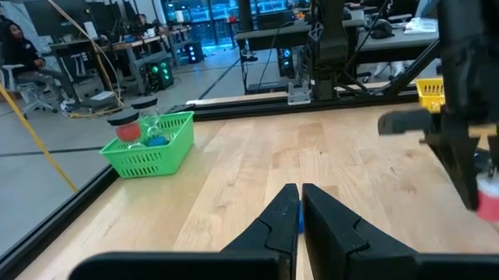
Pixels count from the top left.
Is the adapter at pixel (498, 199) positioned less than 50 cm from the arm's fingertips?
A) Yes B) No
A) Yes
